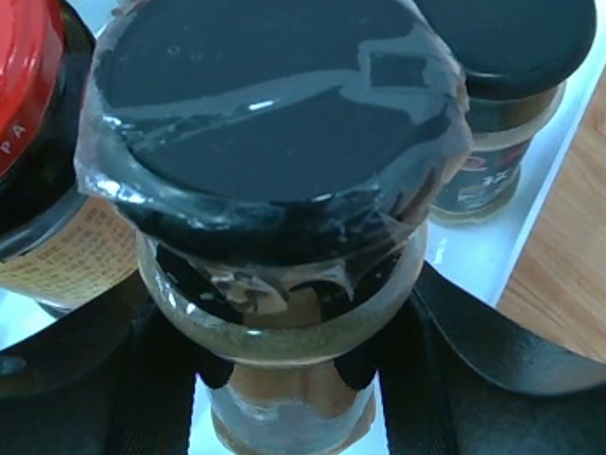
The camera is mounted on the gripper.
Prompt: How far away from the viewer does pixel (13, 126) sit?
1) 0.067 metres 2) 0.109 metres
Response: 2)

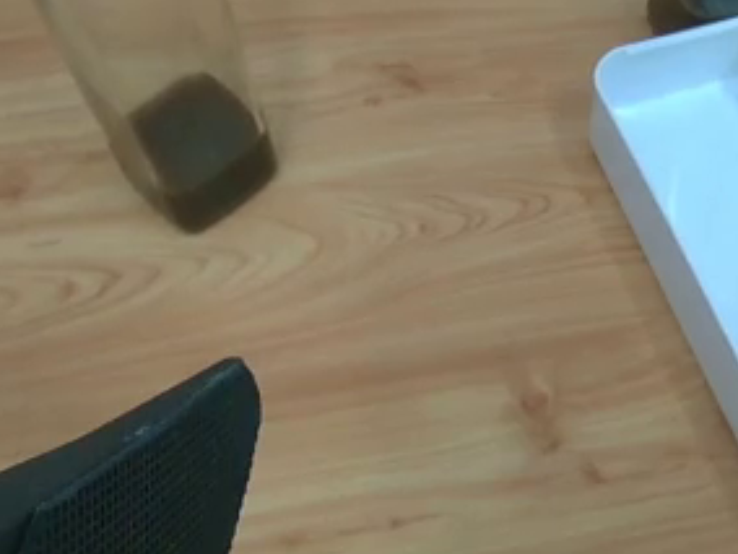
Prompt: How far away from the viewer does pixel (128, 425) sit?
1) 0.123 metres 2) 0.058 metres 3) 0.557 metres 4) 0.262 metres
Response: 1)

